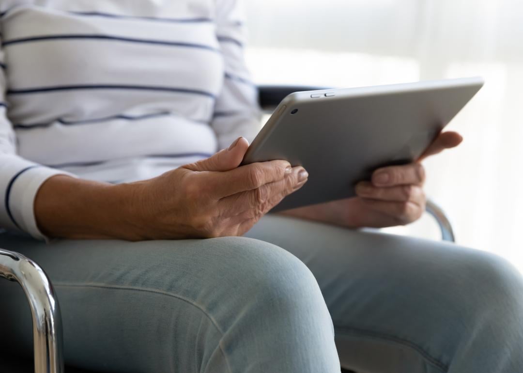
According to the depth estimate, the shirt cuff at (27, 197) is 813mm from the camera.
